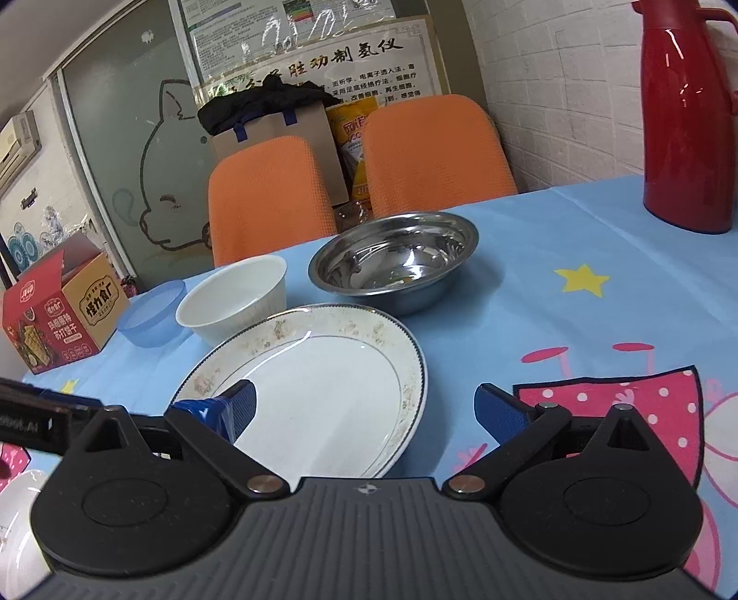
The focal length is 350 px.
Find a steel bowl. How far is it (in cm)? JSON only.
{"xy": [395, 263], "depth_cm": 31.3}
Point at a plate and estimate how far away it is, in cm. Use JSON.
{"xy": [339, 378], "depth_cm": 22.6}
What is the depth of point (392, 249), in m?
0.319
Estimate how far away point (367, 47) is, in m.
1.014
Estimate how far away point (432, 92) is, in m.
1.118
